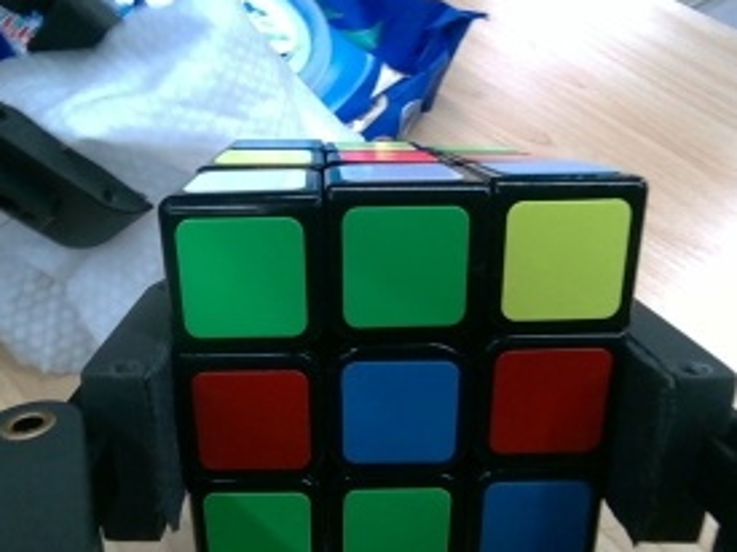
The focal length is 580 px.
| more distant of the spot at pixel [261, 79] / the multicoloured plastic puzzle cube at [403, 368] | the spot at pixel [261, 79] |
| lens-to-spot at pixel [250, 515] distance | 79mm |
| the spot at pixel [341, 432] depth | 77mm |
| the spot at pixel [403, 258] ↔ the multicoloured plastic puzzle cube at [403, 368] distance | 15mm |
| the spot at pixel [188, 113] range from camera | 132mm |
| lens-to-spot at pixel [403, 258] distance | 71mm |
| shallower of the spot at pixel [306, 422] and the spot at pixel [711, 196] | the spot at pixel [306, 422] |
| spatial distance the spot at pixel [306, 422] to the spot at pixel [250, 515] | 16mm |
